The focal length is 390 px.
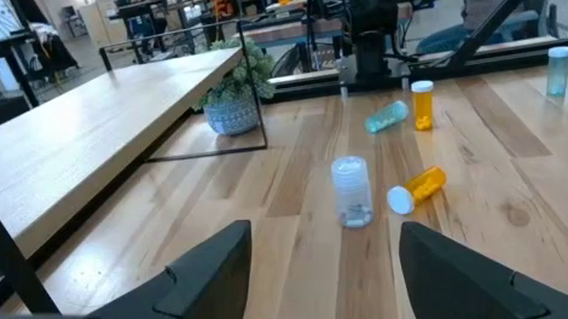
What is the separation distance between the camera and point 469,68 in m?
0.676

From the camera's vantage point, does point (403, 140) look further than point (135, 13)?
No

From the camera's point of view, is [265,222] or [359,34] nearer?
[265,222]

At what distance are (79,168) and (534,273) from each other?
31.6cm

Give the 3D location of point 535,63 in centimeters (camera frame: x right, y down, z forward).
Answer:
(42.8, -16.3, 65.1)

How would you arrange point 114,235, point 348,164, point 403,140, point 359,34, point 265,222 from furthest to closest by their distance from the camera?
point 359,34 > point 403,140 > point 114,235 > point 265,222 > point 348,164

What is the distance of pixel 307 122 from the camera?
636 millimetres

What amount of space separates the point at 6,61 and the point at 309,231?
408.0 centimetres

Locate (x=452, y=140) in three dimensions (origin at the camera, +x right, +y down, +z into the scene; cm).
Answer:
(20.9, -2.3, 47.8)

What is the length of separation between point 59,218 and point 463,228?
301 mm

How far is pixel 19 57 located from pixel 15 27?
0.958 ft

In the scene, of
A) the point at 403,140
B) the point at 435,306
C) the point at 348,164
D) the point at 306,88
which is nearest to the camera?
the point at 435,306

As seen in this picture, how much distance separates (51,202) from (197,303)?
0.571ft

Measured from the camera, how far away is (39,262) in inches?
16.74

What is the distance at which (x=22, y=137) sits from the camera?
1.078ft

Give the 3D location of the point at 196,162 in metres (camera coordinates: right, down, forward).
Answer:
(-0.129, 0.005, 0.582)

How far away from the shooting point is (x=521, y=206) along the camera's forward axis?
34.1 centimetres

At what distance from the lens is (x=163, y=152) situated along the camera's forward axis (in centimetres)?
64.4

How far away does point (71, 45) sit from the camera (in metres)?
4.195

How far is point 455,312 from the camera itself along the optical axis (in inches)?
2.99

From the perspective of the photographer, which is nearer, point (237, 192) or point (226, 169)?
point (237, 192)

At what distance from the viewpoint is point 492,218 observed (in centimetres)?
33.6

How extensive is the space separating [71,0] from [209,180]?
4.447 meters
